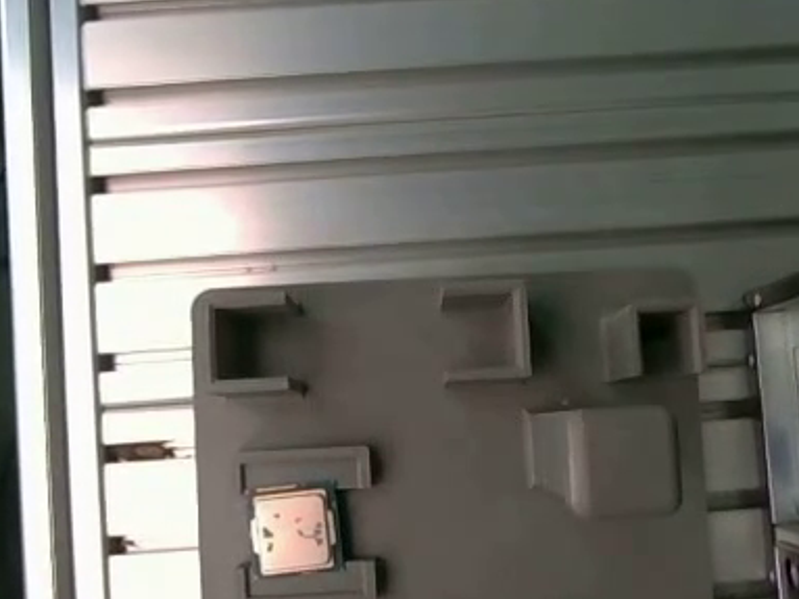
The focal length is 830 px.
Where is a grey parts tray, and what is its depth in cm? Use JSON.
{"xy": [499, 437], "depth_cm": 35.5}
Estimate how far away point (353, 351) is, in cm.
35.6
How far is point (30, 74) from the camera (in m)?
0.365
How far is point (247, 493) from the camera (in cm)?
34.1
